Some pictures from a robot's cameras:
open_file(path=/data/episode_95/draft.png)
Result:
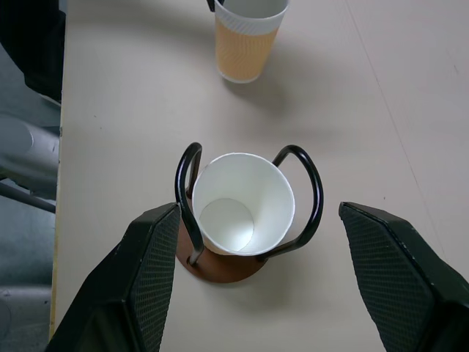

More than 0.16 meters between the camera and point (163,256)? no
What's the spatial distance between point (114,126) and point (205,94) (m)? 0.107 meters
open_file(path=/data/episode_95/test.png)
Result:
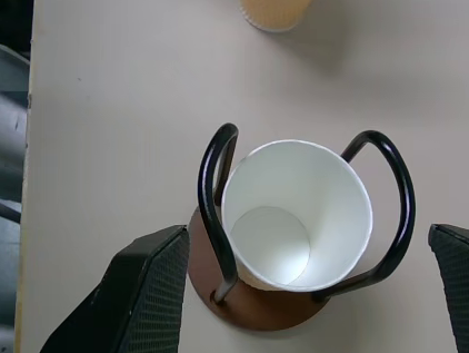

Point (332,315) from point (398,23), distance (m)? 0.248 meters
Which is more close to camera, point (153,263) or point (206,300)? point (153,263)
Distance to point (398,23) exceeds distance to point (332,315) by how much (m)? 0.085 meters
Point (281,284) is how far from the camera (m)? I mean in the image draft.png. 0.275 meters
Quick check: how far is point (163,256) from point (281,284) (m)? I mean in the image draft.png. 0.219 meters
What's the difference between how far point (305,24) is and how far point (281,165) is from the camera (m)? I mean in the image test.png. 0.121 meters
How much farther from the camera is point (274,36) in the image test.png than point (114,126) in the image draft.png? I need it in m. 0.047 meters
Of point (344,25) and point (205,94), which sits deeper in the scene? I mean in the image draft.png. point (344,25)
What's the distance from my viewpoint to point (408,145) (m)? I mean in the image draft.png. 0.366 meters
